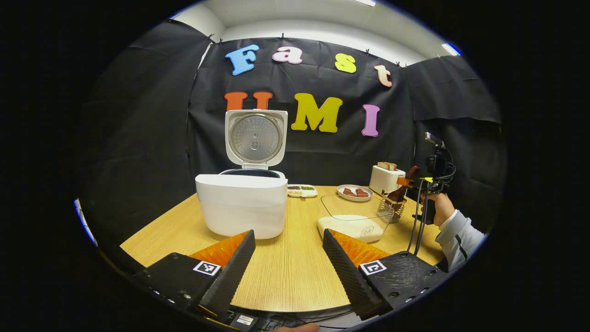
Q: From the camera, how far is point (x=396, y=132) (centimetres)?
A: 88.0 cm
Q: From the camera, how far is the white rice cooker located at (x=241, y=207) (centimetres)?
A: 28.5 cm
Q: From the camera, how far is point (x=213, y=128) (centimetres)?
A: 80.3 cm
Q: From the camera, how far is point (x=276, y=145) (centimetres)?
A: 52.6 cm
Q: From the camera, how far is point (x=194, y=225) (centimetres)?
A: 32.0 cm
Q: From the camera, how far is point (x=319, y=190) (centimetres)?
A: 74.9 cm
